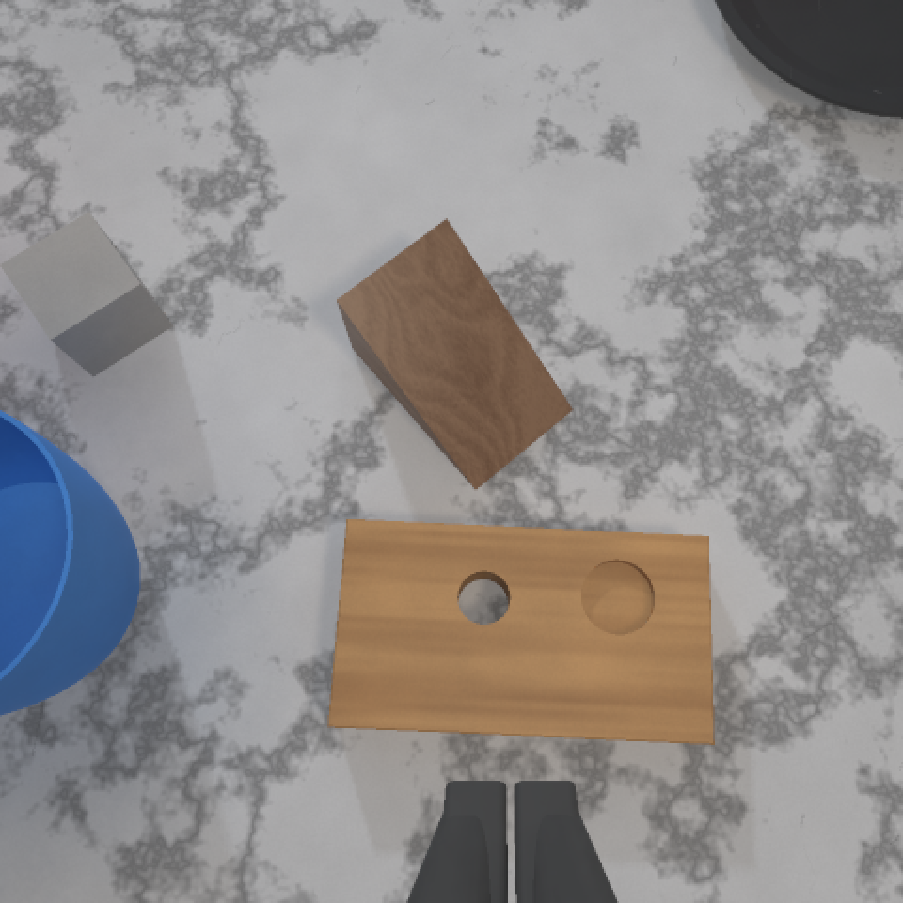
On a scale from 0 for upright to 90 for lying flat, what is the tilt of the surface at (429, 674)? Roughly 90°
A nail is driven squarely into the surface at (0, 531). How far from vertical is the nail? Roughly 0°
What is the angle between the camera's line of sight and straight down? Roughly 16°
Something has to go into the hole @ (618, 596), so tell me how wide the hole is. Roughly 2.2 cm
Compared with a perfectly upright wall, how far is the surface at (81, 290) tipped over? Roughly 90°
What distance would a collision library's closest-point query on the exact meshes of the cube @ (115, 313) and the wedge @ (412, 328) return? Roughly 6.1 cm
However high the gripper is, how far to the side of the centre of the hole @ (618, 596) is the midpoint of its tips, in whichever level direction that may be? Roughly 5.6 cm
